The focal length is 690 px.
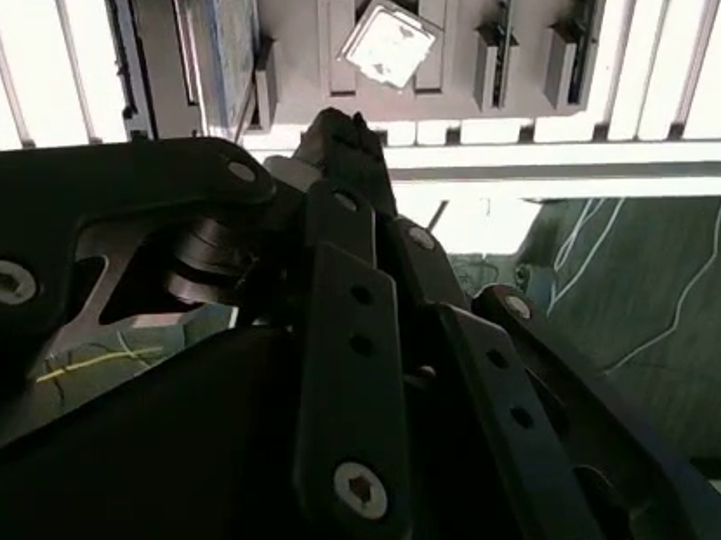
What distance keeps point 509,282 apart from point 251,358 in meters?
1.474

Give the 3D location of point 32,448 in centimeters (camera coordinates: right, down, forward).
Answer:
(-3.0, 1.7, 6.2)

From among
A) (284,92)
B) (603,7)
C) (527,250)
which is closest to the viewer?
(603,7)

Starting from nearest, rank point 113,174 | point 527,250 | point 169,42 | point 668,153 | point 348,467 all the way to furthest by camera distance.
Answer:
point 348,467
point 113,174
point 169,42
point 668,153
point 527,250

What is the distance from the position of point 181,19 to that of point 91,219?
0.117m

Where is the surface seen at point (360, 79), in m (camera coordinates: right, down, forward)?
(0.000, -0.096, 0.339)

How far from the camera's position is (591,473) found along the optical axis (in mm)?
104

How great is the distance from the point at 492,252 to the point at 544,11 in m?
1.168

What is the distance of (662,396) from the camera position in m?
1.761

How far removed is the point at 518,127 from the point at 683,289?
1.337 meters

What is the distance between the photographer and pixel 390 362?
88mm

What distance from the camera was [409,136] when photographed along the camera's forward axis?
0.377 metres

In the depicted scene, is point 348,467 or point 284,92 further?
point 284,92

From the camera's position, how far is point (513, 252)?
4.857 ft

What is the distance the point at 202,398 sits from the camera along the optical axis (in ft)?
0.253

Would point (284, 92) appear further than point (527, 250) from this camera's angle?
No

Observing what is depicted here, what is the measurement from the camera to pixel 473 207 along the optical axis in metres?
1.406

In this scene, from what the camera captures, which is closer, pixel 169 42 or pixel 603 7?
pixel 169 42

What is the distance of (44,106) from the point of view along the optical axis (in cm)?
35.7

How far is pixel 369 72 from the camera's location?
1.088ft

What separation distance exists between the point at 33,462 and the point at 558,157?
366 mm

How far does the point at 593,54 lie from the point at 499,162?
0.088 metres

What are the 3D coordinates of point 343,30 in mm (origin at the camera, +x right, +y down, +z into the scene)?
(-8, -115, 322)
